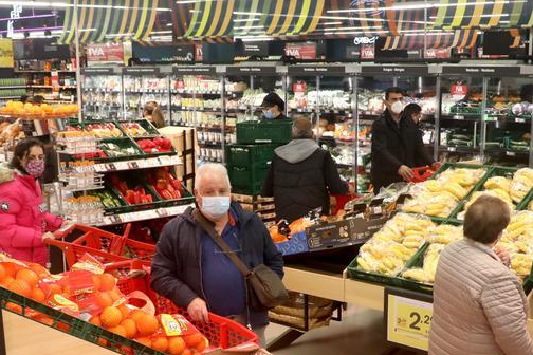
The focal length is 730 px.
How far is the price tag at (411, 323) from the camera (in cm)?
438.3
